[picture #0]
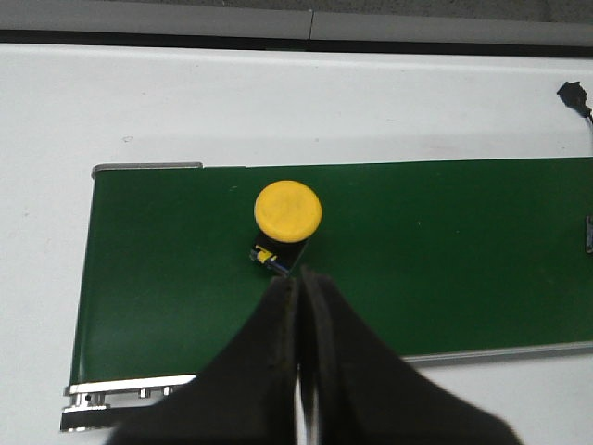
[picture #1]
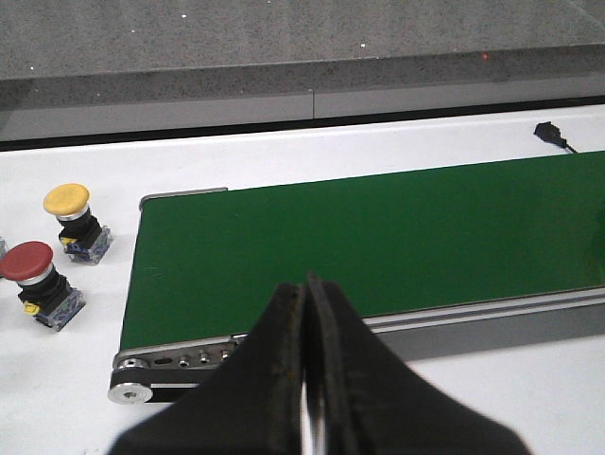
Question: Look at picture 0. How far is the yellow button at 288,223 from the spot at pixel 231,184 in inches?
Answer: 3.7 inches

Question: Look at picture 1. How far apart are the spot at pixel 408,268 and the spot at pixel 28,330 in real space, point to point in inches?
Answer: 12.9 inches

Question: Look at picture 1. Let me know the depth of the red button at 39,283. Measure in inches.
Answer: 14.5 inches

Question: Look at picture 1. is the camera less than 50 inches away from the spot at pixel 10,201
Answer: yes

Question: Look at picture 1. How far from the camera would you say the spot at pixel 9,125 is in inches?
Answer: 22.6 inches

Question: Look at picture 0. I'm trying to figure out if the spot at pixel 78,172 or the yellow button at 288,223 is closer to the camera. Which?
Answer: the yellow button at 288,223

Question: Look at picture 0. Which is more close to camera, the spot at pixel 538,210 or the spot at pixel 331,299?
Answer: the spot at pixel 331,299

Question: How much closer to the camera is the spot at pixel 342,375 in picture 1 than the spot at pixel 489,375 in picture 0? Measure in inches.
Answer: 11.5 inches

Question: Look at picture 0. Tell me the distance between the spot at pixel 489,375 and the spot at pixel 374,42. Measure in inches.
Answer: 14.2 inches

